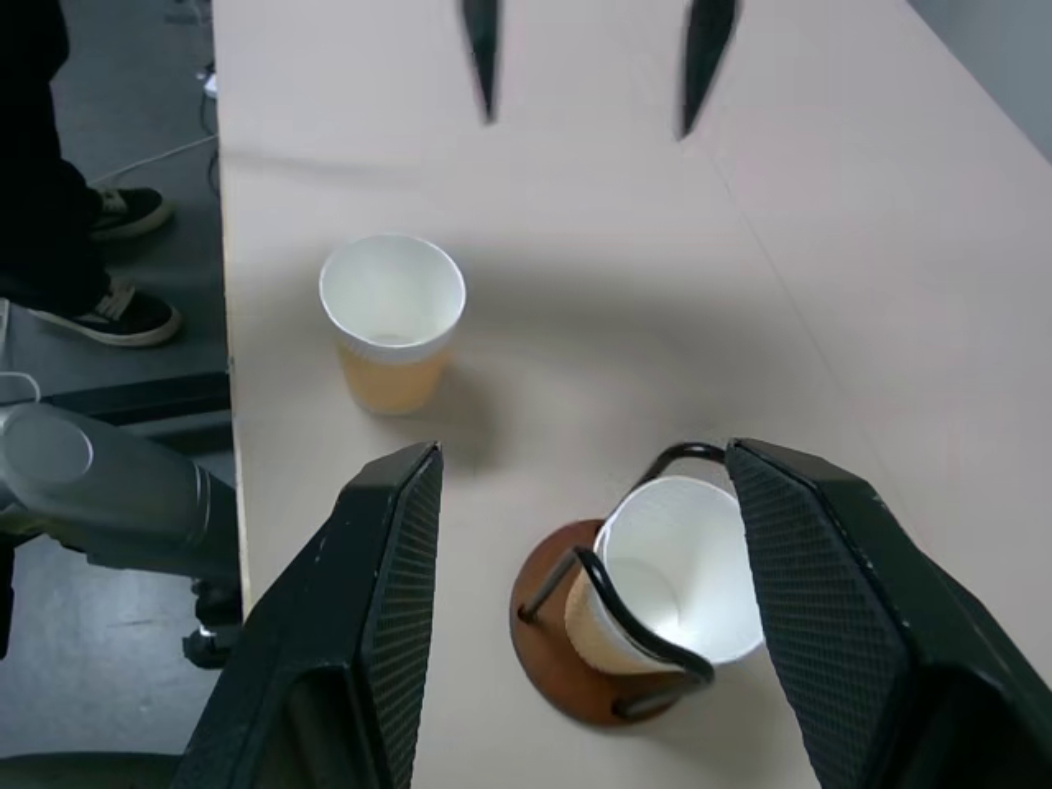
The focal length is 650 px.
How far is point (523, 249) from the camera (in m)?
0.472
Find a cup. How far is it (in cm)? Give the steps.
Location: (392, 291)
Endpoints: (375, 236), (427, 401)
Size in the image = sqrt((427 - 375)**2 + (401 - 236)**2) = 173 px
Actual size ~ 10.0 cm
Distance = focal length * actual size / size in the image = 650 * 10.0 / 173 = 37.6 cm
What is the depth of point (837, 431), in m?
0.434
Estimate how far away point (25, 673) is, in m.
0.940
